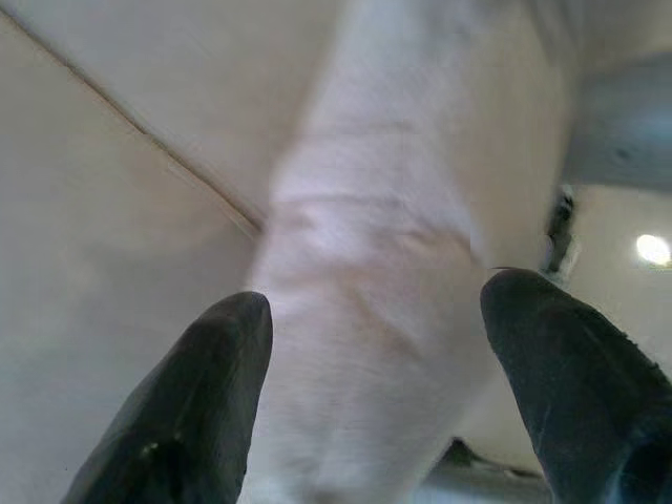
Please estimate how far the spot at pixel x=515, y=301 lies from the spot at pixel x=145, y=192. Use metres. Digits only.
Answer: 0.306
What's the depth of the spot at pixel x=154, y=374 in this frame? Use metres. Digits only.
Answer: 0.069
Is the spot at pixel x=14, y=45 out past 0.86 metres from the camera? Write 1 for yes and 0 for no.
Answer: 0
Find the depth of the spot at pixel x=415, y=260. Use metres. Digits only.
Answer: 0.107
